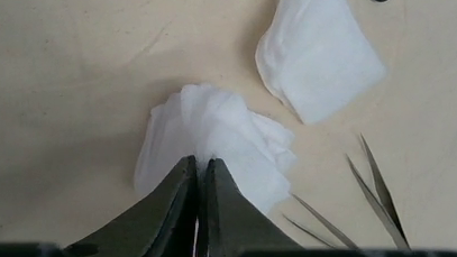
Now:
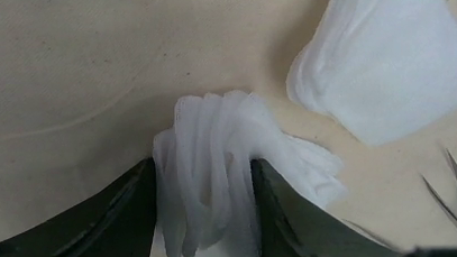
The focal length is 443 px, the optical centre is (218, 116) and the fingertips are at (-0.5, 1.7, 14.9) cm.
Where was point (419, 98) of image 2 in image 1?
[340, 79]
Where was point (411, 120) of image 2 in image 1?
[336, 99]
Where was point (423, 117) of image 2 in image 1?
[343, 96]
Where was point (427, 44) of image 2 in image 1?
[342, 37]
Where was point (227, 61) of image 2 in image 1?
[210, 42]
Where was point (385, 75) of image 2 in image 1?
[318, 58]
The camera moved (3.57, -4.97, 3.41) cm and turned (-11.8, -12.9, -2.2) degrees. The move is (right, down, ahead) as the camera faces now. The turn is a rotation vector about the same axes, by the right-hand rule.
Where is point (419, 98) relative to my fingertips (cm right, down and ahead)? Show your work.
Same point in image 1: (340, 79)
Lens distortion: small
With the camera's turn undone = (340, 79) rotated by (11.8, 12.9, 2.2) degrees = (468, -17)
Parallax in y = -17 − 98 = -115 px
Pixels from centre = -17 − 116 = -133 px
Depth = (focal length × move down − pixels from centre × move ahead) ÷ parallax = (443 × (-4.97) − (-133) × 3.41) ÷ (-115) = (-2201.71 − (-453.53)) ÷ (-115) = -1748.18 ÷ (-115) = 15.2 cm
Right of the camera = (x − centre x) × depth ÷ focal length = (419 − 218) × 15.2 ÷ 443 = 6.9 cm
Down from the camera = (y − centre y) × depth ÷ focal length = (98 − 116) × 15.2 ÷ 443 = -0.6 cm
From the fingertips = (right, down, depth) − fingertips = (6.9, -0.6, 15.2) − (-0.5, 1.7, 14.9) = (7.4, -2.3, 0.3) cm
Would the fingertips close on that exact spot? no
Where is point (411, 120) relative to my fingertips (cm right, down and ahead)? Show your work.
Same point in image 1: (336, 99)
Lens distortion: small
With the camera's turn undone = (336, 99) rotated by (11.8, 12.9, 2.2) degrees = (460, 6)
Parallax in y = 6 − 120 = -114 px
Pixels from centre = 6 − 116 = -110 px
Depth = (focal length × move down − pixels from centre × move ahead) ÷ parallax = (443 × (-4.97) − (-110) × 3.41) ÷ (-114) = (-2201.71 − (-375.1)) ÷ (-114) = -1826.61 ÷ (-114) = 16.0 cm
Right of the camera = (x − centre x) × depth ÷ focal length = (411 − 218) × 16.0 ÷ 443 = 7.0 cm
Down from the camera = (y − centre y) × depth ÷ focal length = (120 − 116) × 16.0 ÷ 443 = 0.1 cm
From the fingertips = (right, down, depth) − fingertips = (7.0, 0.1, 16.0) − (-0.5, 1.7, 14.9) = (7.5, -1.6, 1.1) cm
Would the fingertips close on that exact spot? no
